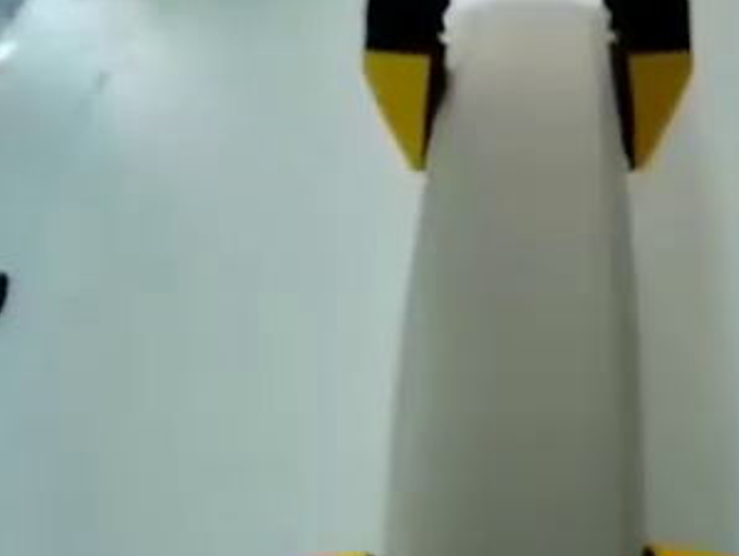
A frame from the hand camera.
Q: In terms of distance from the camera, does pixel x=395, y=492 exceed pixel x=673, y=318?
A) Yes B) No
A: B
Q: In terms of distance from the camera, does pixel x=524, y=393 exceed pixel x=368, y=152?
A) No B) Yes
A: A
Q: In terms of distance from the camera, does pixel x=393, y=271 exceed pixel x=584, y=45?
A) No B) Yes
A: B
